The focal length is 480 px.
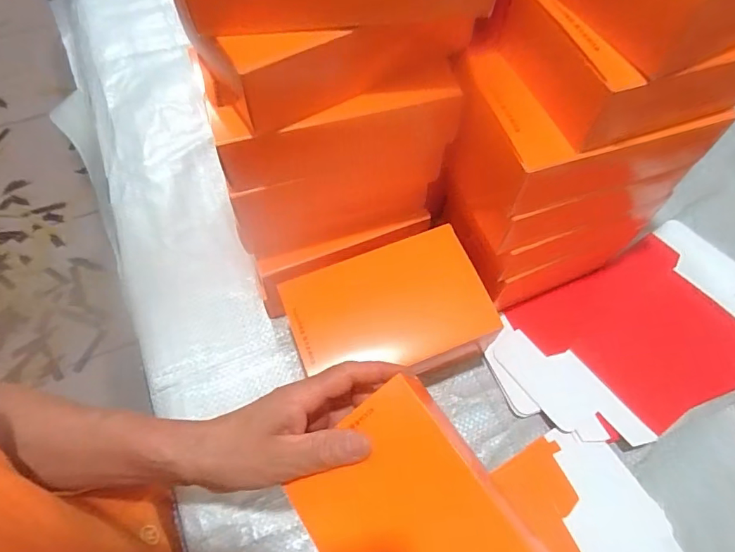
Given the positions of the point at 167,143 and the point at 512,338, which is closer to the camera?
the point at 512,338

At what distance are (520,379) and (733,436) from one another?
0.195 meters

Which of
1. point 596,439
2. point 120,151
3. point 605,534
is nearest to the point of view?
point 605,534

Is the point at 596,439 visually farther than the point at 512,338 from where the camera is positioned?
No

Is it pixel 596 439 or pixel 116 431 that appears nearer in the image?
pixel 116 431

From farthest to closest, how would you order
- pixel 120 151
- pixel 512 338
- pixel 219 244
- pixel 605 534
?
pixel 120 151 > pixel 219 244 > pixel 512 338 > pixel 605 534

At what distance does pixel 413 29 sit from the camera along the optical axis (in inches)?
10.48

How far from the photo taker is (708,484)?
0.405 meters

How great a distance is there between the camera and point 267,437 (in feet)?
0.908

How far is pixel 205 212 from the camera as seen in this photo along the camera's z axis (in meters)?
0.509

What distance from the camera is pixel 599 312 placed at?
1.507 feet

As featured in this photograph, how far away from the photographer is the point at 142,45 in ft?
2.073

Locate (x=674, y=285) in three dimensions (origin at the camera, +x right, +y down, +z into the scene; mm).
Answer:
(305, 9, 466)

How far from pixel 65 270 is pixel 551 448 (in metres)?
1.247

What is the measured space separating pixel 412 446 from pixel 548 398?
192mm

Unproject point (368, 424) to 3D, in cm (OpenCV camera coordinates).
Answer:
(0.1, 8.6, 28.0)

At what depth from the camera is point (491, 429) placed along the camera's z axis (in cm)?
41.2

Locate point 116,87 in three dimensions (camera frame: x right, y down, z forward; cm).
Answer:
(-30.3, -22.8, 59.4)

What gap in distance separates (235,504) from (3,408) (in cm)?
17.1

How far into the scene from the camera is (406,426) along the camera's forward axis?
0.904ft

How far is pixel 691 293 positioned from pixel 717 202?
153 mm

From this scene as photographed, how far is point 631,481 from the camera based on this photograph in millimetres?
382

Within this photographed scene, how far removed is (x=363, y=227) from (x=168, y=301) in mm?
205
